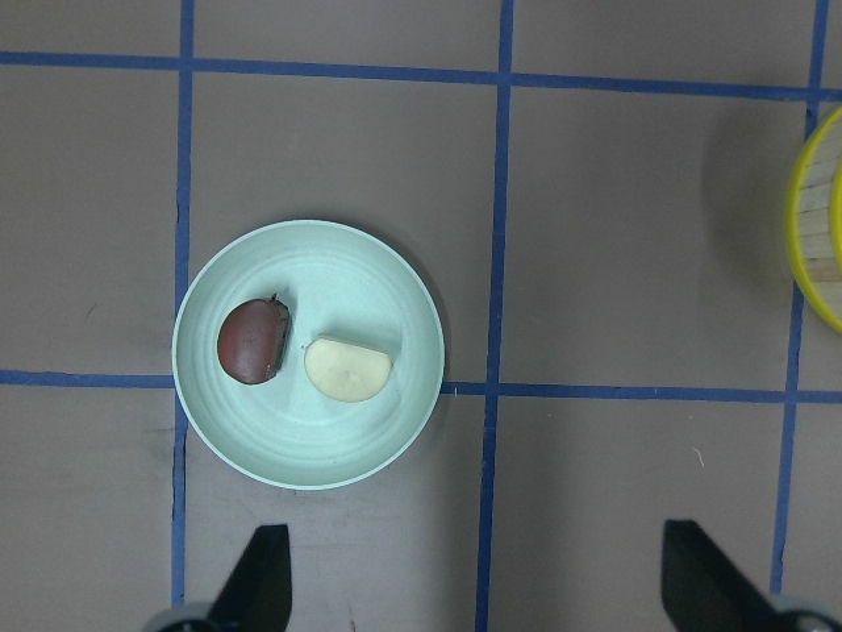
Input: Along the gripper's pointing direction, would the green plate at (346, 286) lie beyond a 610 millimeters advance? True or false?
Output: false
Input: right of the claw: the green plate at (346, 286)? True or false?
Output: false
Input: How far up or down in the gripper frame must the TCP shift to be aligned with the green plate at (346, 286) (millimeters)?
Output: up: 49 millimeters
